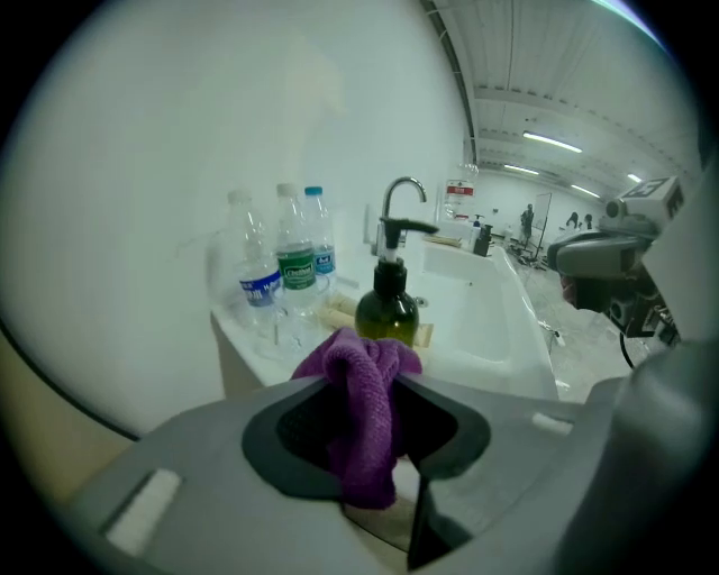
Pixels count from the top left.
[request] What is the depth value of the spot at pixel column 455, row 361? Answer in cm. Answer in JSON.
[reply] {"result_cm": 22}
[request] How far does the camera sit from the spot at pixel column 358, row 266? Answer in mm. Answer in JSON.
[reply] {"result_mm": 499}
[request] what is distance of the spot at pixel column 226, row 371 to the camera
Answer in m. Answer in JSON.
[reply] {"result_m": 0.28}
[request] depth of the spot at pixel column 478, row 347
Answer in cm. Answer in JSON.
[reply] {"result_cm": 40}
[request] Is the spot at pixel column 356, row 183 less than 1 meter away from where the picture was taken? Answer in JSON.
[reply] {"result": true}
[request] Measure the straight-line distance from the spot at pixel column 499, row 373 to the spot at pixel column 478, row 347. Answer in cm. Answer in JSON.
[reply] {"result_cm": 24}
